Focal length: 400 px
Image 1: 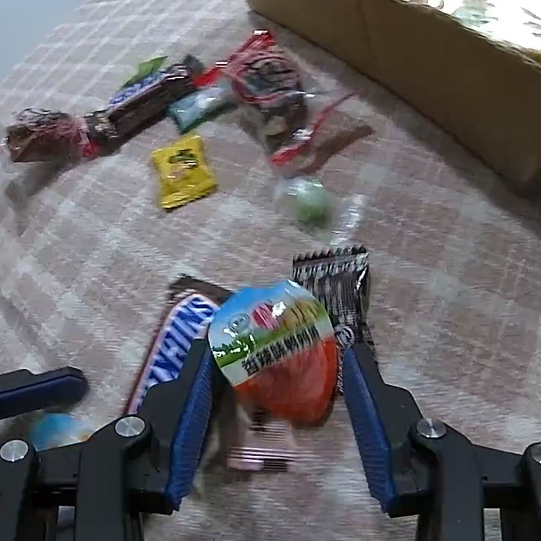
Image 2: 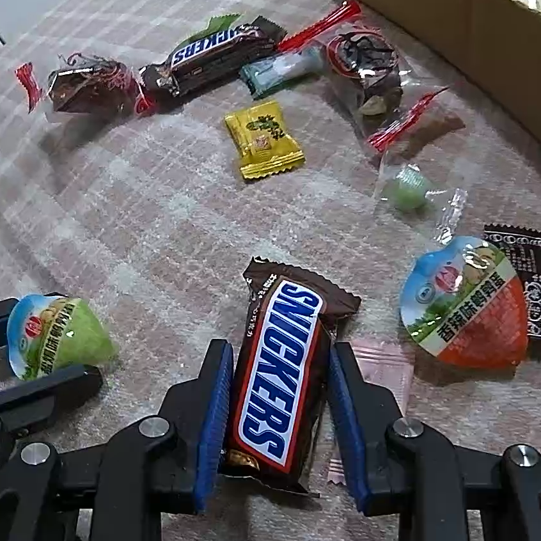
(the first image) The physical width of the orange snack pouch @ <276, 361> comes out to 3.7 cm.
